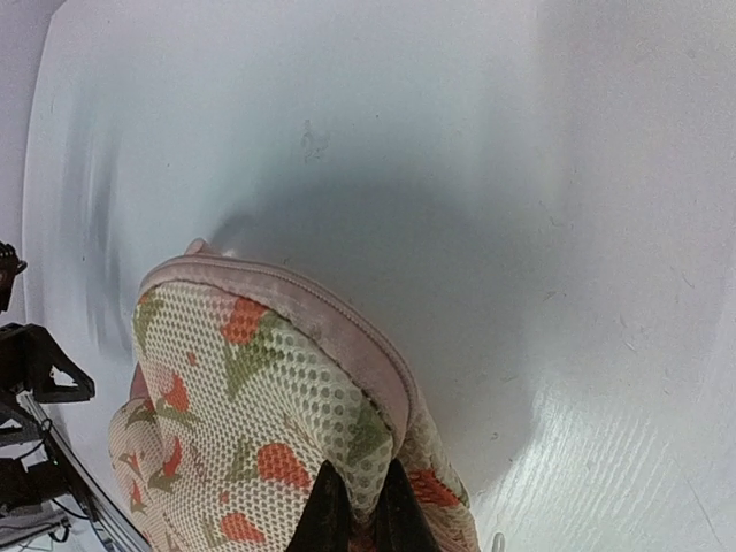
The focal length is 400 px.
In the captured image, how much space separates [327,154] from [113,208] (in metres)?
0.221

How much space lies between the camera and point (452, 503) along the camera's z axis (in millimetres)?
96

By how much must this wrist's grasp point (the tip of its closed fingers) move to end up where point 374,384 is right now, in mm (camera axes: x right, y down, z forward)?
(2, -29, -16)

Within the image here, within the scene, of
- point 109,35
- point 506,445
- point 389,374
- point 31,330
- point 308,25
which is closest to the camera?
point 389,374

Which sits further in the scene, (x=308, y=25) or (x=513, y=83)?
(x=308, y=25)

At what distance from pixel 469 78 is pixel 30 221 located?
0.639 meters

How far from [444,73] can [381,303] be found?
0.320 feet

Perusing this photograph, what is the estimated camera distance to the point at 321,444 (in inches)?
3.01

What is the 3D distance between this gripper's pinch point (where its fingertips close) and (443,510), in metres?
0.026

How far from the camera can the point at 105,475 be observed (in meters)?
0.389

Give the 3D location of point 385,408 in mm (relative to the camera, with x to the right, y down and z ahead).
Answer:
(5, 26, 75)

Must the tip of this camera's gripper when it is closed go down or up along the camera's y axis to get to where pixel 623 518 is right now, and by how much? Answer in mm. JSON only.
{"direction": "down", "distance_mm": 47}

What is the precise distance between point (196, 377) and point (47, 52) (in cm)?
66.9

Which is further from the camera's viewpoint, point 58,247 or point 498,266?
point 58,247

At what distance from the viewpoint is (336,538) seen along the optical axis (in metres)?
0.064

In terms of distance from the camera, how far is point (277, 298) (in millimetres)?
91

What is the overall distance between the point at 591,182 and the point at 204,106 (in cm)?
21.0

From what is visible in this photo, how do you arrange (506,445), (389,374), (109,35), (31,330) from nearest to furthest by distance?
(389,374) < (506,445) < (31,330) < (109,35)

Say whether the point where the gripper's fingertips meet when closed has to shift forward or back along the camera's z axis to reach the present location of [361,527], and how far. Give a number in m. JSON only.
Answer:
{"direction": "back", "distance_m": 0.024}

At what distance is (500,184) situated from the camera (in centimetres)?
13.4

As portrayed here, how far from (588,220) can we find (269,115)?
0.504ft

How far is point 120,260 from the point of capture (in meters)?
0.280

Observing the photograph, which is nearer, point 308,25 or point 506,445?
point 506,445

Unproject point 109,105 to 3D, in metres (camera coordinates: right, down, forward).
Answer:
(-0.224, -0.154, 0.282)

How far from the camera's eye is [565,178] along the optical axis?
0.400ft

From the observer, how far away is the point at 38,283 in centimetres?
44.7

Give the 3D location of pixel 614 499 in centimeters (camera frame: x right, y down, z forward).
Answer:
(10.2, 8.9, 11.8)
